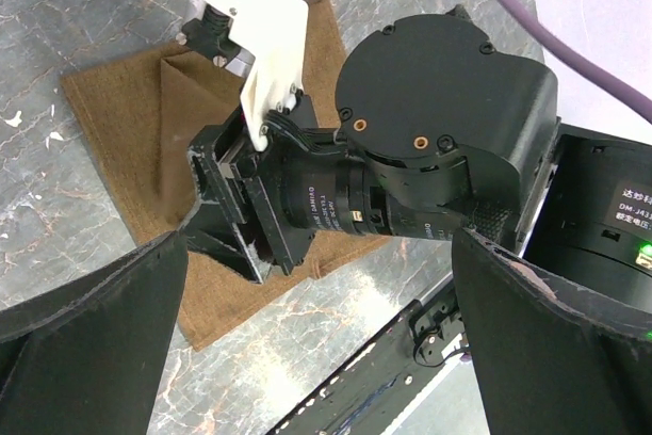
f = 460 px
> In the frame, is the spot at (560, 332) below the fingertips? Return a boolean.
True.
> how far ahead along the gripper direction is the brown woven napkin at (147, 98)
182 mm.
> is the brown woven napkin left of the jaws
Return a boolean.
True
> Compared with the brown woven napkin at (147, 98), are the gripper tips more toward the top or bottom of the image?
Bottom.
